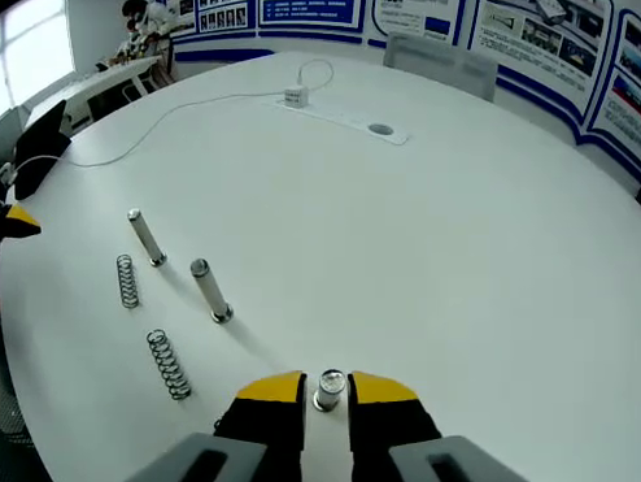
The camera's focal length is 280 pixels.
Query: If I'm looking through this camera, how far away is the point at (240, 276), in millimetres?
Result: Somewhere near 212 mm.
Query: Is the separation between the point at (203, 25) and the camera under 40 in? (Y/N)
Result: N
